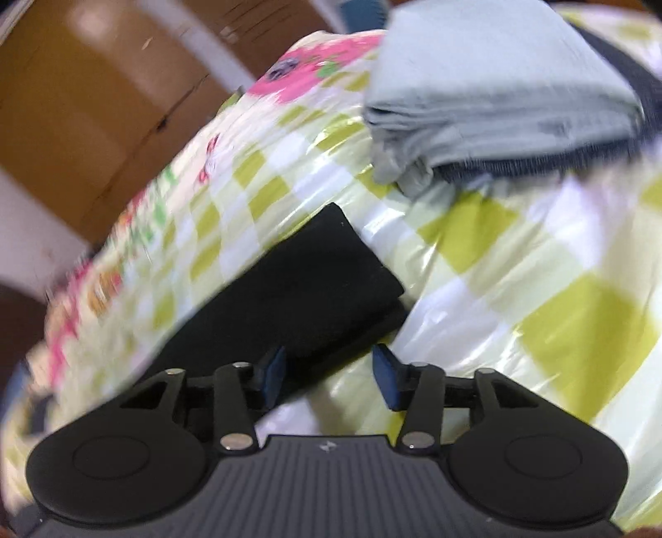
distance the spot at pixel (181, 285) to the bedspread near (538, 290) (cm) = 38.2
Distance (the spot at pixel (241, 68), the spot at pixel (140, 135)) (cm) = 101.0
camera-to-spot at pixel (222, 220) distance (cm) = 38.3
the bedspread near (538, 290) depth (from camera) (cm) = 11.3
